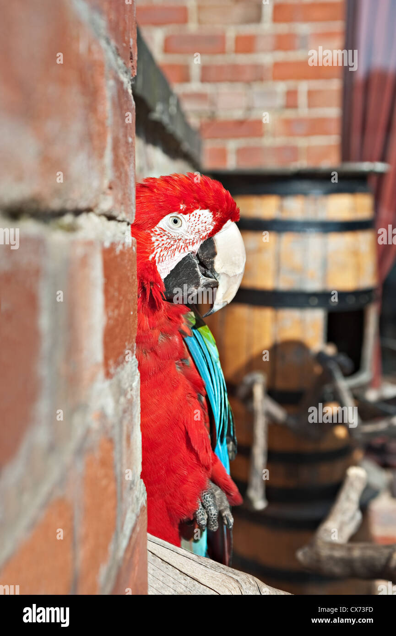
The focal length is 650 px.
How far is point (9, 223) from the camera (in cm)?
30.6
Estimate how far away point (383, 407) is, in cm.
144.5
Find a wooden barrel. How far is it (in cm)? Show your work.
Location: (284, 341)
Endpoints: (280, 585), (306, 172)
Size in pixels = √((306 − 280)² + (585 − 172)²) = 414 px
Actual size ≈ 92.0 cm
Depth = focal length × actual size ÷ size in pixels = 650 × 92.0 ÷ 414 = 144.4 cm
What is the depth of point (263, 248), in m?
1.439
